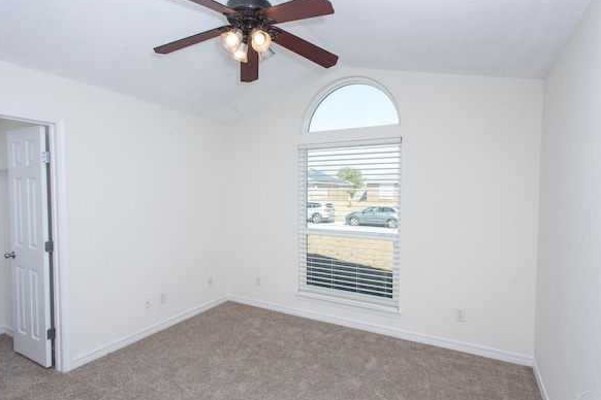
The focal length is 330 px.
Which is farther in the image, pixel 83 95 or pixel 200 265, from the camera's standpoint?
pixel 200 265

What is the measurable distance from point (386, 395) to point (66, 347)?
8.68ft

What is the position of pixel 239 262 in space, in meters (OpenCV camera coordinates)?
(-0.83, 0.84, 4.38)

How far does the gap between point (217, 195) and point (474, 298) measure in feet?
10.4

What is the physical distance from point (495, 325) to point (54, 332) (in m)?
3.89

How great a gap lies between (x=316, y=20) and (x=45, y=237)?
2.80m

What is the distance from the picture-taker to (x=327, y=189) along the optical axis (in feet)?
12.7

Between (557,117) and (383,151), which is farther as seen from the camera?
(383,151)

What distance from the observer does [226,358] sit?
2.95 metres

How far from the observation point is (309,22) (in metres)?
2.44

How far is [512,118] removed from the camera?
284cm

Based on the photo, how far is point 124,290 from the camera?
3.21 meters

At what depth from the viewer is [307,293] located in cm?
392

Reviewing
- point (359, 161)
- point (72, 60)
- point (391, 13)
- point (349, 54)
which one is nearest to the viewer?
point (391, 13)

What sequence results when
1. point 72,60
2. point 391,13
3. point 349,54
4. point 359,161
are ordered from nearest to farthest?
point 391,13 < point 72,60 < point 349,54 < point 359,161

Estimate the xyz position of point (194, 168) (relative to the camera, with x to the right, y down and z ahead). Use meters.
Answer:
(-1.28, -0.38, 3.97)

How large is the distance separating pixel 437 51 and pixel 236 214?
9.77 ft

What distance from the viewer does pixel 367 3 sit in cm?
200

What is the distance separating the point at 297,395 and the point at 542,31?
2.91 meters

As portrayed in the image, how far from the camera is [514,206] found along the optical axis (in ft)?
9.33

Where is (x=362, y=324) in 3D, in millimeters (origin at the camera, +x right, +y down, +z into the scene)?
(688, 1368, 3552)

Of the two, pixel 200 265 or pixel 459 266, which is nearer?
pixel 459 266

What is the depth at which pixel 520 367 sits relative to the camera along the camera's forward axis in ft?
9.12
